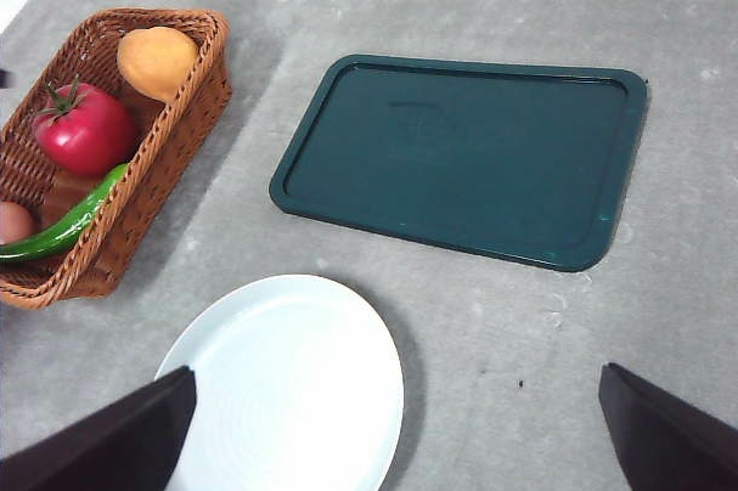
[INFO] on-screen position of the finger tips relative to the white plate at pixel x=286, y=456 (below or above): above
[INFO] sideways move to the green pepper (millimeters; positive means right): -275
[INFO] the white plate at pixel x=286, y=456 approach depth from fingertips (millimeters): 172
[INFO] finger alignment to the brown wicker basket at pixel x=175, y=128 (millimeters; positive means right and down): [-186, -1]
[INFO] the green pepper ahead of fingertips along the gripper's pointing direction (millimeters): 319
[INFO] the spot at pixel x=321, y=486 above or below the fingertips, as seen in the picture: below
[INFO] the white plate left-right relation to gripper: left
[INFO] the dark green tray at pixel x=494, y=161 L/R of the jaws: right
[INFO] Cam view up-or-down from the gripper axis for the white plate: down
